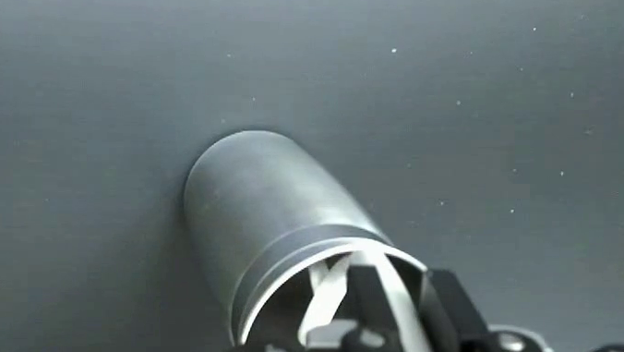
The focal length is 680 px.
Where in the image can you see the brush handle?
[403, 309]

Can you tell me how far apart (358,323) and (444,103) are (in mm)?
361

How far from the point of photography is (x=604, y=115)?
1.685 feet

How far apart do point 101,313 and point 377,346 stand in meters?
0.373

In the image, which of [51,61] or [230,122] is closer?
[51,61]

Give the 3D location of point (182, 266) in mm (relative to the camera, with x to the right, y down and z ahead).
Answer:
(-90, 63, 461)

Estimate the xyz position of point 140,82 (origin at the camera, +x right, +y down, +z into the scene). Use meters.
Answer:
(-0.108, -0.058, 0.429)

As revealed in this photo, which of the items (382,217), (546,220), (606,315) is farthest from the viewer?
(606,315)

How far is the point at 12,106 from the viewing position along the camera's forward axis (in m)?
0.414

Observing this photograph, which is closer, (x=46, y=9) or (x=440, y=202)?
(x=46, y=9)

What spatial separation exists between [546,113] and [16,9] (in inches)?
14.19

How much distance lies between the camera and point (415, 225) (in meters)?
0.498

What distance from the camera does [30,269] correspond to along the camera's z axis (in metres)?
0.438

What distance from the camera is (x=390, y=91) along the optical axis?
470 millimetres

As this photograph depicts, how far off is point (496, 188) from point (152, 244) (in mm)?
252

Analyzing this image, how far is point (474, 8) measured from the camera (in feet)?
1.545

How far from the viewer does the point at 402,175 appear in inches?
19.15

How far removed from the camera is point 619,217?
539 millimetres
